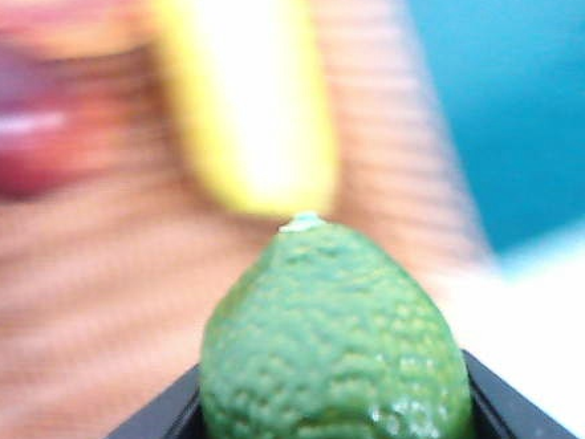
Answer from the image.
> What's the as-the-crow-flies distance from point (157, 203) to the avocado at (334, 390)?
About 198 millimeters.
> What depth would a depth sensor at the camera report for point (63, 48)?
About 248 millimeters.
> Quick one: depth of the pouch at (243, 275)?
Not found.
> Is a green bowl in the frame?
No.
